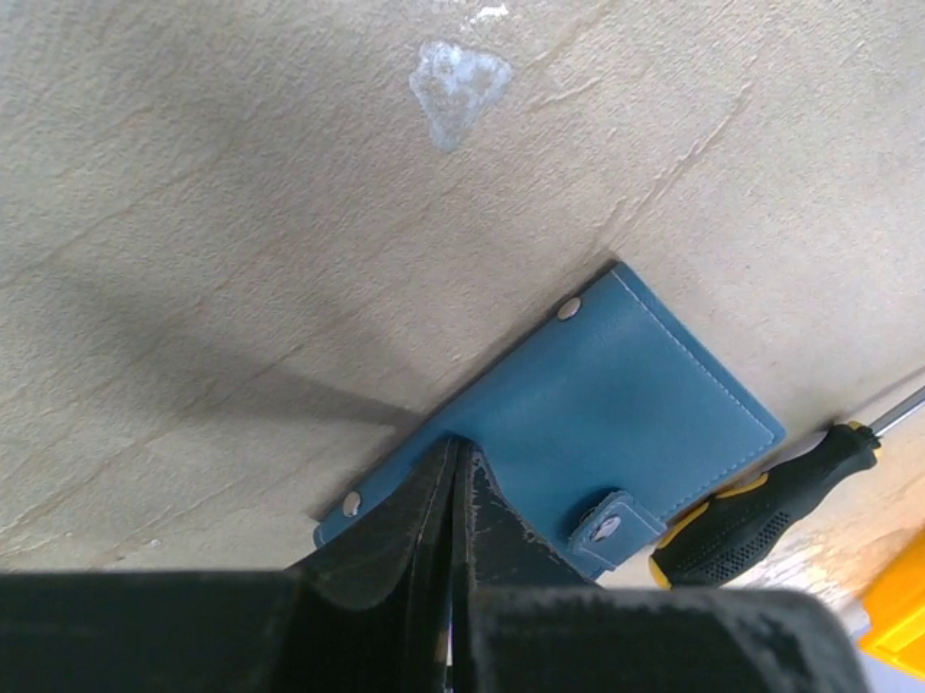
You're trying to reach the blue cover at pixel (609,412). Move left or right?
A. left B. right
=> B.
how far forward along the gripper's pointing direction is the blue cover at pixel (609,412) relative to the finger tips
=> 0.010 m.
